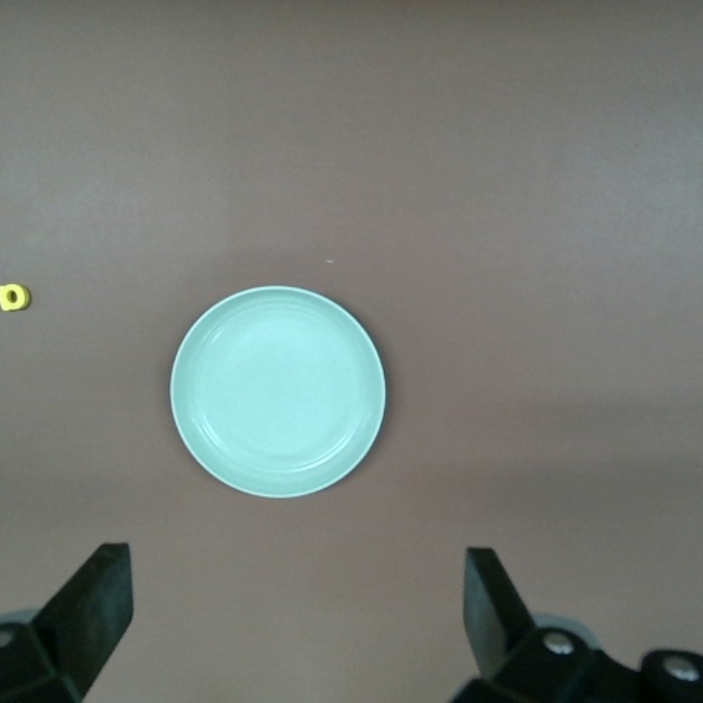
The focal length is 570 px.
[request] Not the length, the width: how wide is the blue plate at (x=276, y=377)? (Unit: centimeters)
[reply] 19.8cm
